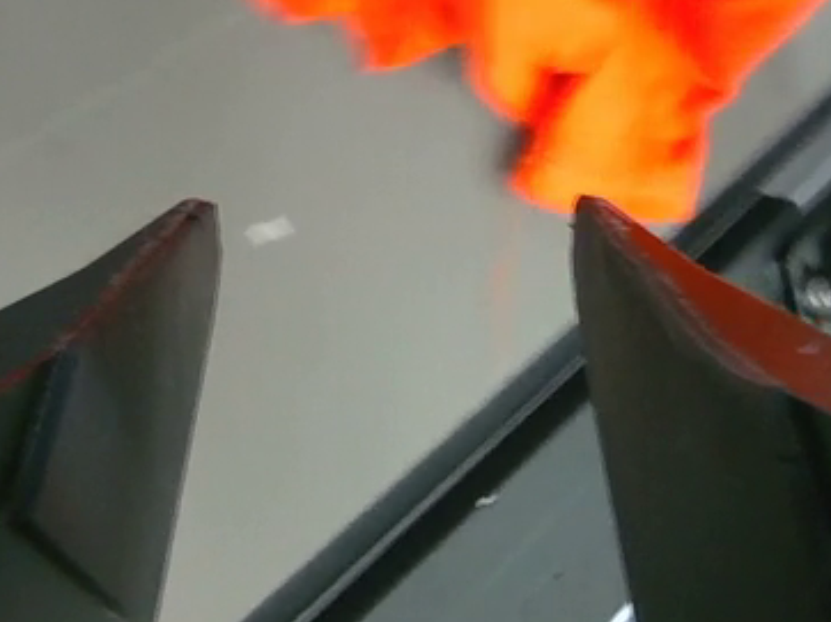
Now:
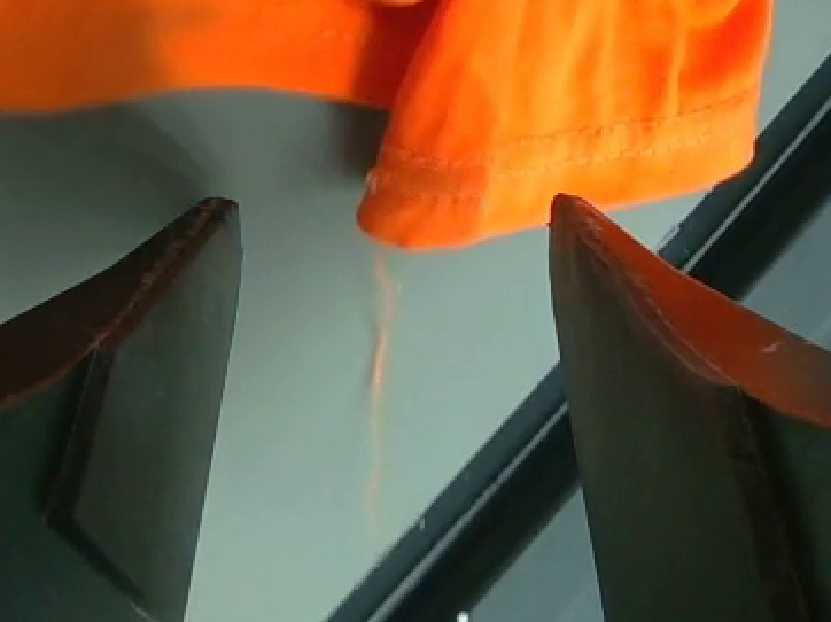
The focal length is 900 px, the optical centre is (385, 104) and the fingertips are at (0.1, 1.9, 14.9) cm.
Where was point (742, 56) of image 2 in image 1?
[687, 157]
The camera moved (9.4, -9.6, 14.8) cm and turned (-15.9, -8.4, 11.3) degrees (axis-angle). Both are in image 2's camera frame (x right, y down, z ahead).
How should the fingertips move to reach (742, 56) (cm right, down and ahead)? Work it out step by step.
Match in image 1: (687, 157)
Lens distortion: small
Corrected for the turn = (687, 157) rotated by (15.9, 8.4, -11.3) degrees = (835, -181)
Shift in y = -181 - 56 = -237 px
Pixels from centre = -181 - 104 = -285 px
Depth = (focal length × move down - pixels from centre × move ahead) / shift = (900 × (-9.6) - (-285) × 14.8) / (-237) = (-8640 - (-4218)) / (-237) = -4422 / (-237) = 18.7 cm
Right of the camera = (x - centre x) × depth / focal length = (742 - 385) × 18.7 / 900 = 7.4 cm
Down from the camera = (y - centre y) × depth / focal length = (56 - 104) × 18.7 / 900 = -1.0 cm
From the fingertips = (right, down, depth) - fingertips = (7.4, -1.0, 18.7) - (0.1, 1.9, 14.9) = (7.3, -2.9, 3.8) cm
Between the fingers? no
